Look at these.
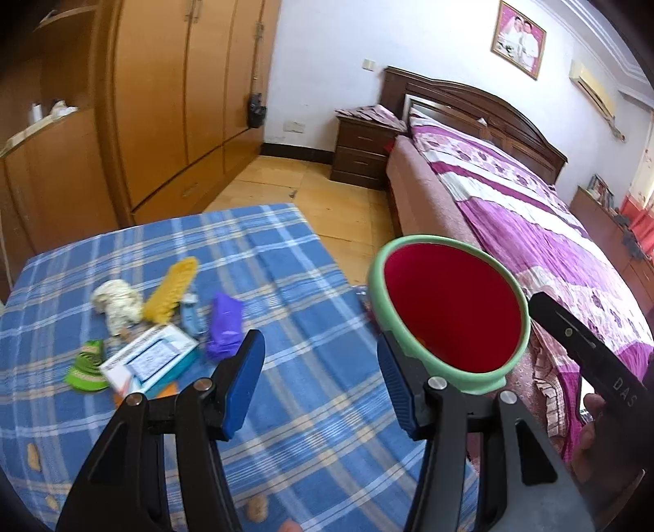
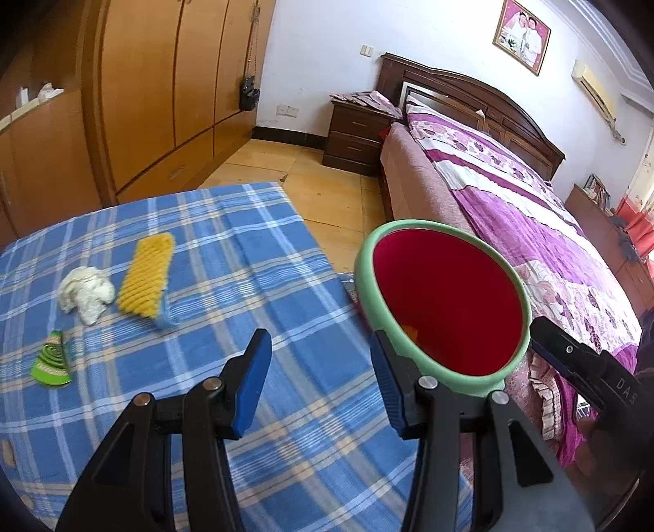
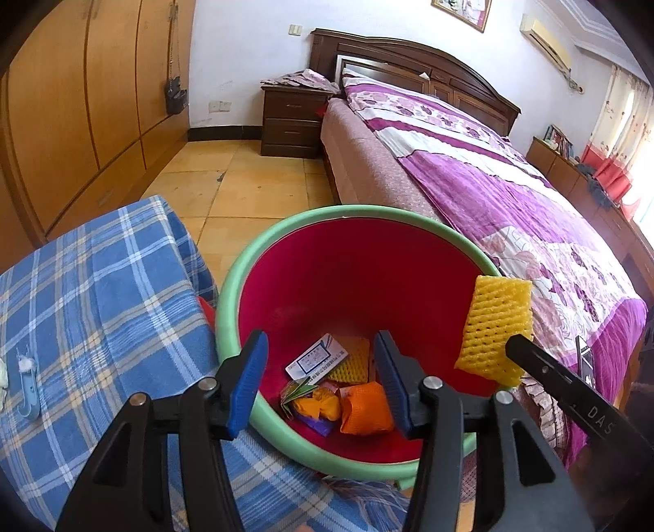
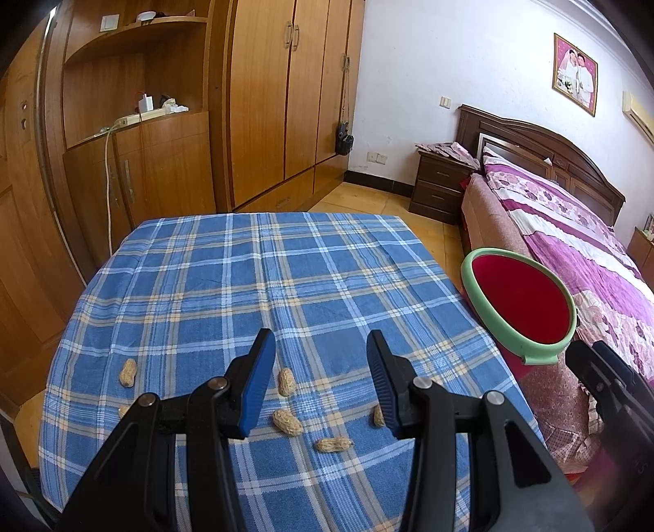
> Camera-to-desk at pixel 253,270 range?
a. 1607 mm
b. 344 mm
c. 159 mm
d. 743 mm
b.
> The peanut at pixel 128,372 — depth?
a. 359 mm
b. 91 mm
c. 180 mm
c.
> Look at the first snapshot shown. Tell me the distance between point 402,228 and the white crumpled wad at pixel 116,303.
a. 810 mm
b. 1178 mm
b.
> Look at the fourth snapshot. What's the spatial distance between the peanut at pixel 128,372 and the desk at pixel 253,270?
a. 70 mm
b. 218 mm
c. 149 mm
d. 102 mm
b.
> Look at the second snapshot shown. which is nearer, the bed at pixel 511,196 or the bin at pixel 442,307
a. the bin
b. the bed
a.
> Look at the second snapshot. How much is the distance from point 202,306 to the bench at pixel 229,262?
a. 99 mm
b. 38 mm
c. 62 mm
c.
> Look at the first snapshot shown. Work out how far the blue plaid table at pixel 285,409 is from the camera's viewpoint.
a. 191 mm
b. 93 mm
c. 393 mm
a.
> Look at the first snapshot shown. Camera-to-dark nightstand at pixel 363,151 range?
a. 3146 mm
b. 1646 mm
b.
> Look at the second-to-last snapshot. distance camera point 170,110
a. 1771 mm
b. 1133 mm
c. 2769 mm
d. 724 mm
b.
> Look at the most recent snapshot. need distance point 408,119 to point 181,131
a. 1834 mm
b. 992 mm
a.
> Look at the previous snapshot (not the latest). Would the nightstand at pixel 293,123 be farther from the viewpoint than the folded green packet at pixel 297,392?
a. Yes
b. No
a.
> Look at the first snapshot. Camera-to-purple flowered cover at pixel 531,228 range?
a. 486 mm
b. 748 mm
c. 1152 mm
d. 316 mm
b.
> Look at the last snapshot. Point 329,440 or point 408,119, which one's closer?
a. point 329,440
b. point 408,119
a.
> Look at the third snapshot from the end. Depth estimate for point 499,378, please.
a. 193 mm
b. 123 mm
a.
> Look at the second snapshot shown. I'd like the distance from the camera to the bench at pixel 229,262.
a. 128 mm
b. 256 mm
b.
